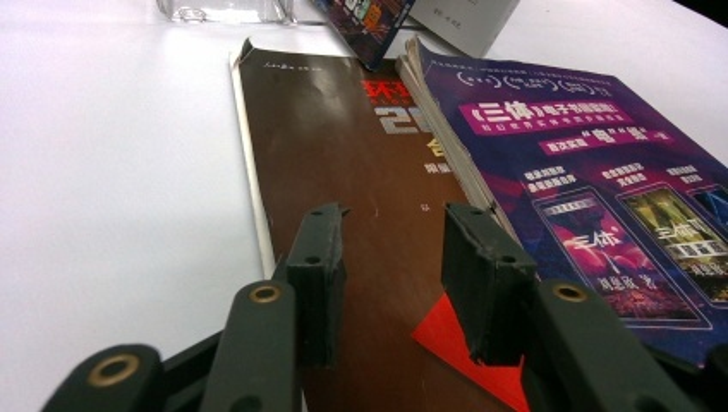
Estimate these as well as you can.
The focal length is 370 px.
1. Which one is farther, camera-wise: the point at 28,210 or the brown magazine at 335,145? Tell me briefly.
The brown magazine at 335,145 is farther.
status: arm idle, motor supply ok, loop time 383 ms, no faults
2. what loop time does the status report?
the loop time is 383 ms.
3. Compute the depth of the point at 91,256 in camera coordinates. Tell me briefly.
12.1cm, roughly.
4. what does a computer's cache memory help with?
faster access to frequently used data
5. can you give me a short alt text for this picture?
a black gripper reaching over a couple of magazines with chinese text on a white table.
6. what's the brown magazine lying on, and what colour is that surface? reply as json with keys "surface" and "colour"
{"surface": "table", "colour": "white"}
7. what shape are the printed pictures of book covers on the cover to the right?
they're rectangular.
